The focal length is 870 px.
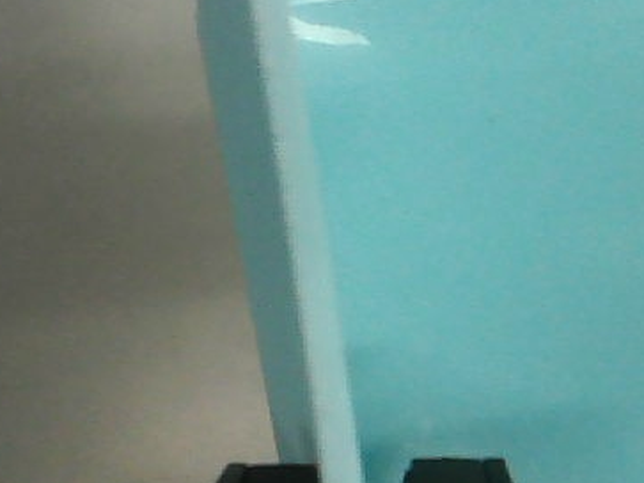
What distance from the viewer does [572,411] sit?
0.18 metres

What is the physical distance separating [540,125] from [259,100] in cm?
10.4

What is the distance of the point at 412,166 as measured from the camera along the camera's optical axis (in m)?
0.19

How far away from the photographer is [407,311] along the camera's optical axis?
18.1 cm

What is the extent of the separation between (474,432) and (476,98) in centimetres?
7.2

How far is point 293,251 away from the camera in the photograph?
3.88 inches

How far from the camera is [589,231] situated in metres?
0.19

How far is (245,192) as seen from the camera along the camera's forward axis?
0.584 feet

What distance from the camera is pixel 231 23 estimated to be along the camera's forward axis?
0.13 m

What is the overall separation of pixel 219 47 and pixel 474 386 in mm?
85

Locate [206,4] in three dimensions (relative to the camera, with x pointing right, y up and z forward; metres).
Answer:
(-0.023, 0.047, 0.176)

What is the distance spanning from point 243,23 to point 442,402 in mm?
96

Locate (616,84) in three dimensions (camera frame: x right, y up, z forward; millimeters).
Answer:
(68, 36, 201)

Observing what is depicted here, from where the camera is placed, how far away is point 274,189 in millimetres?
106
